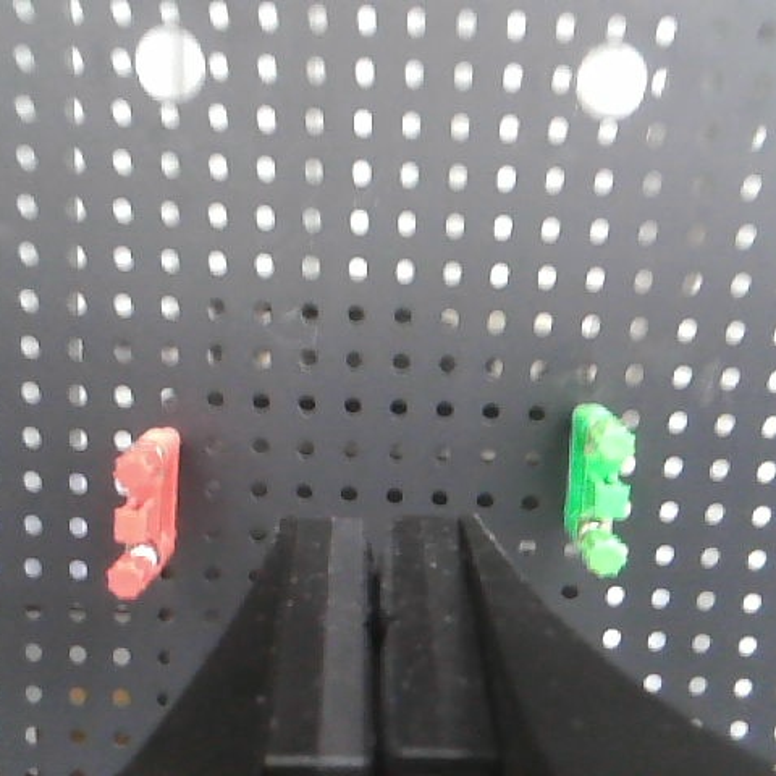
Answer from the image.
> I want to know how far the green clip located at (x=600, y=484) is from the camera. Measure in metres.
0.257 metres
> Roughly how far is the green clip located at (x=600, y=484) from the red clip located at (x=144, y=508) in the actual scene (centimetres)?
14.5 centimetres
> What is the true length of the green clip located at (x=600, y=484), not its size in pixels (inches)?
2.2 inches
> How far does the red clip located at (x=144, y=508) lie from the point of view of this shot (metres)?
0.256 metres
